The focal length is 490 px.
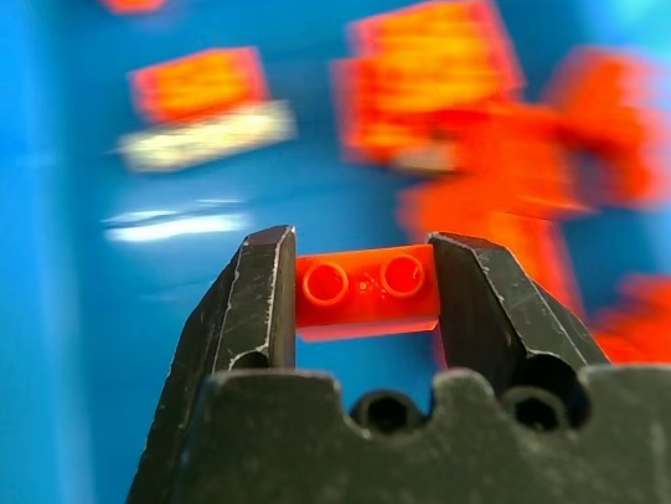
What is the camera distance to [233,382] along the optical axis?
62mm

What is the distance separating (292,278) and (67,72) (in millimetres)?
133

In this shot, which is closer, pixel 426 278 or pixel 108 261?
pixel 426 278

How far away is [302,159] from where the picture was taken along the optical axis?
167mm

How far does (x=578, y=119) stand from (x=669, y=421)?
4.81 inches

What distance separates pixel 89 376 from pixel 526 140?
157mm

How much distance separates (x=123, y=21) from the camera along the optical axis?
0.569 ft

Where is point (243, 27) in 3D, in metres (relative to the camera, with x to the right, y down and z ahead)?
(-0.034, -0.083, 0.176)

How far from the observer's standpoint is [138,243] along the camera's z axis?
0.527 feet

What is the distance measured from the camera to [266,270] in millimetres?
81

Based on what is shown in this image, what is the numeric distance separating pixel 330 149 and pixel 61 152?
0.306ft

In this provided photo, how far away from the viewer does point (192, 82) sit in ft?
0.504

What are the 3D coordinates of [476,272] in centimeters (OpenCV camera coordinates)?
(2.4, 0.3, 8.2)

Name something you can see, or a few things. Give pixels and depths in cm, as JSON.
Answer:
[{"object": "small orange two-stud plastic brick", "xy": [366, 292], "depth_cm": 10.6}]

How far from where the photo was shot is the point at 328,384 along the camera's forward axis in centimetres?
6.1

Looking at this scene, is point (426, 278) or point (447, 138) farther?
point (447, 138)

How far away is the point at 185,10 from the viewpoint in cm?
17.6
